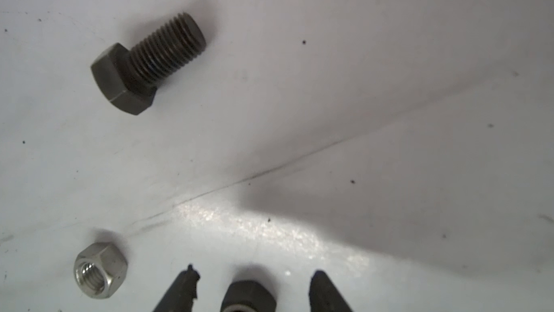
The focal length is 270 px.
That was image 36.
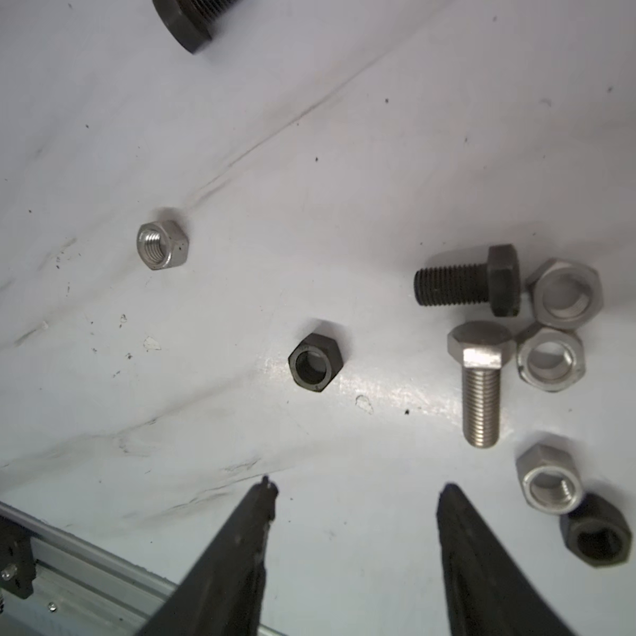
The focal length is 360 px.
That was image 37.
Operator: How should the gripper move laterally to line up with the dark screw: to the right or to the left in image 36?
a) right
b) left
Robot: b)
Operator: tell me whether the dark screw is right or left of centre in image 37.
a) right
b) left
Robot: a)
